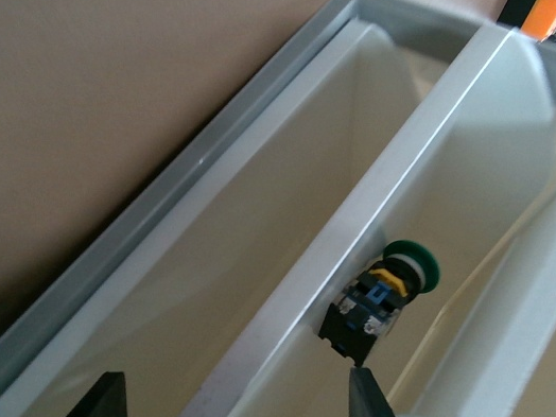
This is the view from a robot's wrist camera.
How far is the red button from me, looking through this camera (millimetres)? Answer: This image doesn't seem to have a red button in it.
